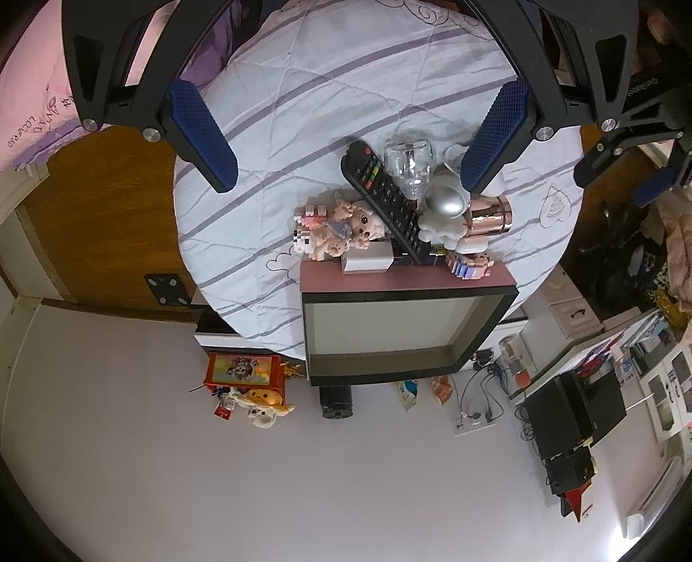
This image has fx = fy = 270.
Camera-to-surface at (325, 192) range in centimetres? 25.5cm
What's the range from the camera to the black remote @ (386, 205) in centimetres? 23.9cm
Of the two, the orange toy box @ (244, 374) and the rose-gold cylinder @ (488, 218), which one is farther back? the orange toy box
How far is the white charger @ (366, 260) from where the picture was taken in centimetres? 27.2cm
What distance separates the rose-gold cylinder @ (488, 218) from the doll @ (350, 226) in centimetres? 14.4cm
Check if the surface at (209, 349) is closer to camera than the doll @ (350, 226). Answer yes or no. no
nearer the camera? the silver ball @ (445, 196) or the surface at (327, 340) the silver ball @ (445, 196)
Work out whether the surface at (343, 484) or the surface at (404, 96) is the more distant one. the surface at (343, 484)
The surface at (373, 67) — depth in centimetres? 17.4cm
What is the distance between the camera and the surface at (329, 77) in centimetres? 17.8cm
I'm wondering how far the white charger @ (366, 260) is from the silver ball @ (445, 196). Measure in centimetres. 10.2cm
